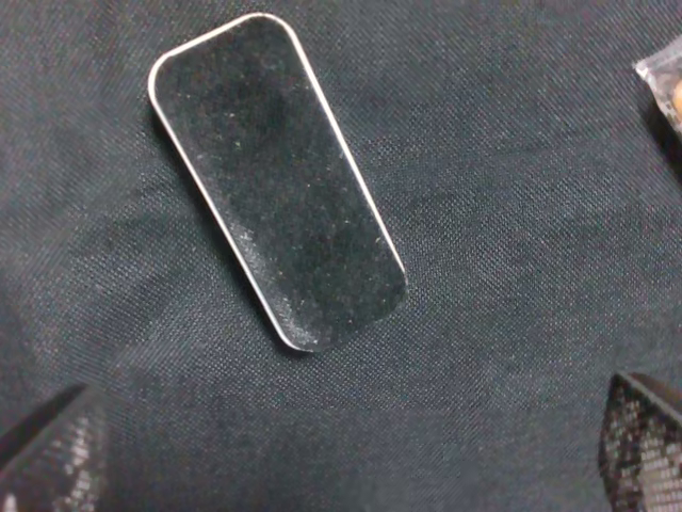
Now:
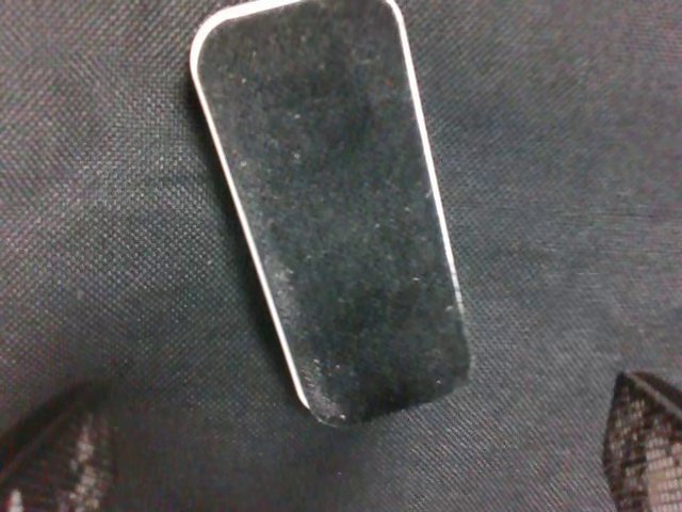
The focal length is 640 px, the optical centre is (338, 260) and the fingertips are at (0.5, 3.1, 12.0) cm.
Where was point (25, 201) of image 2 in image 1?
[46, 223]
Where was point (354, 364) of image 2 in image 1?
[314, 297]
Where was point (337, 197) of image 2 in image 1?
[274, 169]
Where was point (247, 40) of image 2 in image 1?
[185, 67]
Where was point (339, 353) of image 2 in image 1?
[301, 290]
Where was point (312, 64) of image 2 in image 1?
[235, 76]
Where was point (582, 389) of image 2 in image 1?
[509, 299]
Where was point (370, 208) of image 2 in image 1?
[300, 173]
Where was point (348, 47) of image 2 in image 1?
[258, 59]
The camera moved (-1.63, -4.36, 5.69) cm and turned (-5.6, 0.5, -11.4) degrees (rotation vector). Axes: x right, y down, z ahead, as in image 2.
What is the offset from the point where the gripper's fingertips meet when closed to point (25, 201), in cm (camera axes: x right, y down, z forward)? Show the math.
In image 1: (46, 223)
Lens distortion: small
Without the rotation = (46, 223) rotated by (5.6, -0.5, 11.4) degrees = (54, 101)
Parallax in y = 101 - 201 = -100 px
Pixels from centre = 101 - 260 = -159 px
Depth = (focal length * move down - pixels from centre * move ahead) / parallax = (640 * (-4.36) - (-159) * 5.69) / (-100) = (-2790.4 - (-904.71)) / (-100) = -1885.69 / (-100) = 18.9 cm
Right of the camera = (x - centre x) * depth / focal length = (25 - 338) * 18.9 / 640 = -9.2 cm
Down from the camera = (y - centre y) * depth / focal length = (201 - 260) * 18.9 / 640 = -1.7 cm
From the fingertips = (right, down, depth) - fingertips = (-9.2, -1.7, 18.9) - (0.5, 3.1, 12.0) = (-9.7, -4.8, 6.9) cm
Between the fingers? no
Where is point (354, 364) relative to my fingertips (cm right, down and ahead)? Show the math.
In image 1: (314, 297)
Lens distortion: small
Without the rotation = (314, 297) rotated by (5.6, -0.5, 11.4) degrees = (308, 229)
Parallax in y = 229 - 364 = -135 px
Pixels from centre = 229 - 260 = -31 px
Depth = (focal length * move down - pixels from centre * move ahead) / parallax = (640 * (-4.36) - (-31) * 5.69) / (-135) = (-2790.4 - (-176.39)) / (-135) = -2614.01 / (-135) = 19.4 cm
Right of the camera = (x - centre x) * depth / focal length = (354 - 338) * 19.4 / 640 = 0.5 cm
Down from the camera = (y - centre y) * depth / focal length = (364 - 260) * 19.4 / 640 = 3.2 cm
From the fingertips = (right, down, depth) - fingertips = (0.5, 3.2, 19.4) - (0.5, 3.1, 12.0) = (0.0, 0.1, 7.4) cm
Between the fingers? no
